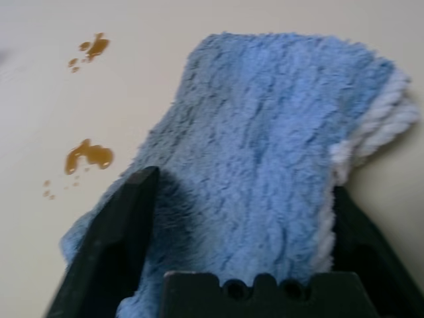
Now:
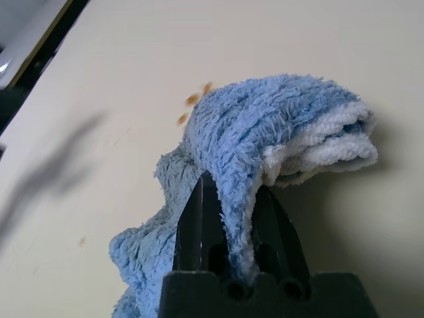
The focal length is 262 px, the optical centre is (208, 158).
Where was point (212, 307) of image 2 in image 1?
on the gripper
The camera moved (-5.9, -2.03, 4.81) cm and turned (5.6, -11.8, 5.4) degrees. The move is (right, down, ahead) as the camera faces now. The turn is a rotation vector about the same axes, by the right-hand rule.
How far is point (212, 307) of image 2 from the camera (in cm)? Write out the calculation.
In image 1: it moves with the camera, so can't triangulate
Depth ≈ 5.7 cm
